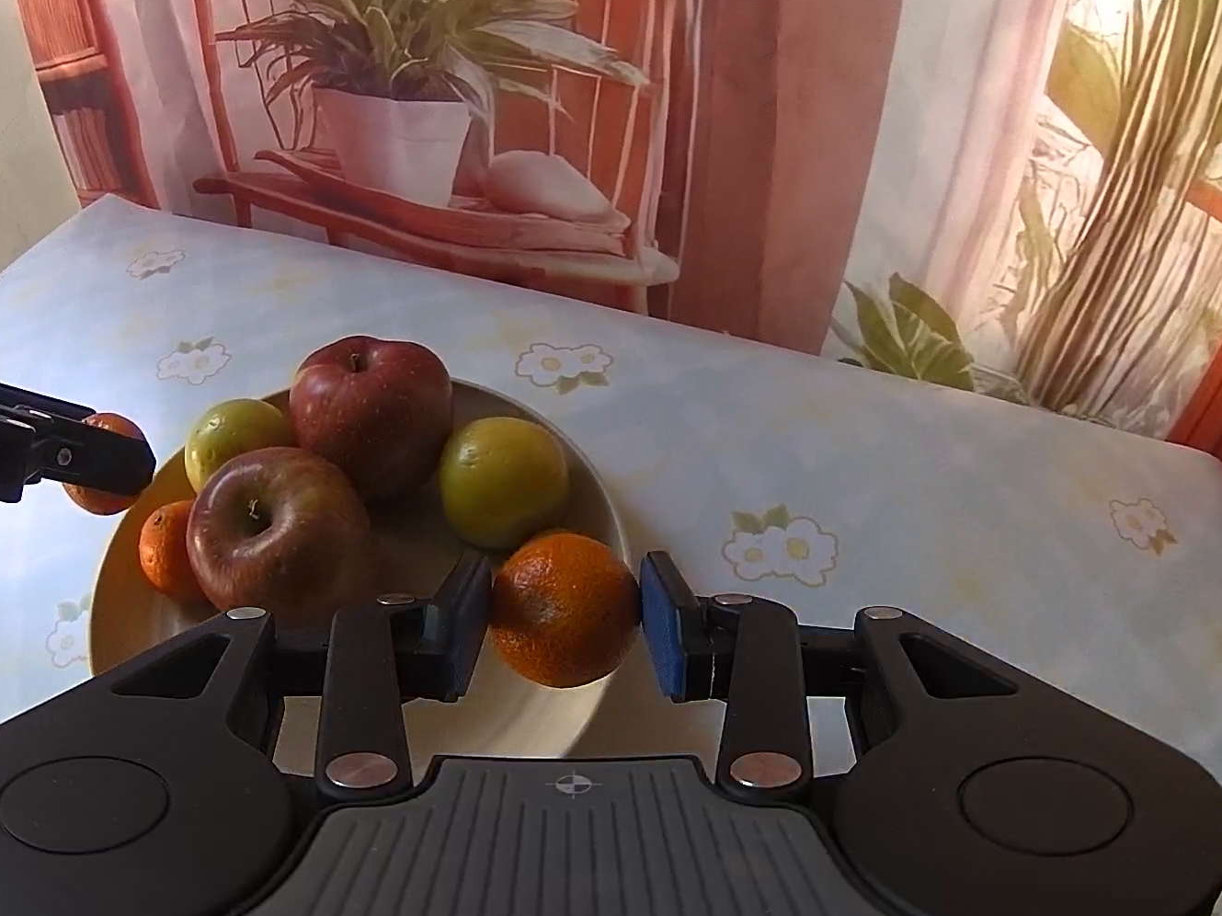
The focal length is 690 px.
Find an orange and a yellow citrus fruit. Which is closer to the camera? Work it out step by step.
Orange: pixel (563, 601), depth ≈ 13.3 cm
Yellow citrus fruit: pixel (502, 469), depth ≈ 22.8 cm
Compare the depths: 13.3 < 22.8
Closer to the camera: orange
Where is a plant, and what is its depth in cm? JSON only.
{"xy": [390, 17], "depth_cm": 39.8}
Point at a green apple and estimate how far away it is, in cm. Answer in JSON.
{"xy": [236, 427], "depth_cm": 23.7}
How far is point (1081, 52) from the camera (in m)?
0.258
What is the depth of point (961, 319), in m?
0.407
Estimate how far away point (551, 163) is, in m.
0.434
